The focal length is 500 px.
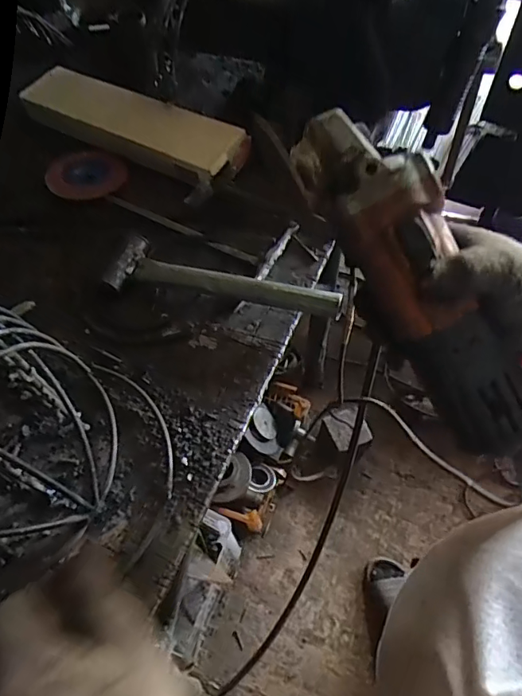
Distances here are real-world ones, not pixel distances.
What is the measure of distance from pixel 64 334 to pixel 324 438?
912 millimetres

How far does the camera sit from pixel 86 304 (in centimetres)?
50.0

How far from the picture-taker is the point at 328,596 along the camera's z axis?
115.3 centimetres

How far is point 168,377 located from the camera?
0.455m

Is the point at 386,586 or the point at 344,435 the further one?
the point at 344,435

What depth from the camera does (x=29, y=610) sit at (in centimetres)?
24.6

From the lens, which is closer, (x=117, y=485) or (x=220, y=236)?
(x=117, y=485)

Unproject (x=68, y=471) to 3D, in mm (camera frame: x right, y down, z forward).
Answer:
(-157, 101, 406)

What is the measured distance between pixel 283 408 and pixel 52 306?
865 mm

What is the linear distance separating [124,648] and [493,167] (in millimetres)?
1516

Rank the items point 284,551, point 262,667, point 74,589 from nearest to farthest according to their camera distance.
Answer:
point 74,589 < point 262,667 < point 284,551

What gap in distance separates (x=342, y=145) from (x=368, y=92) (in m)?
0.317

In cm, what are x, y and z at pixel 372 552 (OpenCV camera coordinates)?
(26.9, 49.2, 119.4)

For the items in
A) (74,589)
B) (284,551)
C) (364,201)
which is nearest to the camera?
(74,589)

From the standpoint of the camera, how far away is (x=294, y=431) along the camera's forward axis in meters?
1.277

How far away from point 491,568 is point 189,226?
0.428 metres

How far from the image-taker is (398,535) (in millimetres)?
1221

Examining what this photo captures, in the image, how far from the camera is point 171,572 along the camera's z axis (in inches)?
14.11

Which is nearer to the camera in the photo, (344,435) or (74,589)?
(74,589)

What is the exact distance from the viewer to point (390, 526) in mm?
1233

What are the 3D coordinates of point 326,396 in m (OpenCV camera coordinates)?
(0.189, 0.138, 1.425)

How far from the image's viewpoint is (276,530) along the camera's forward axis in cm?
122.6

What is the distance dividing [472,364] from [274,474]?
95.9 cm
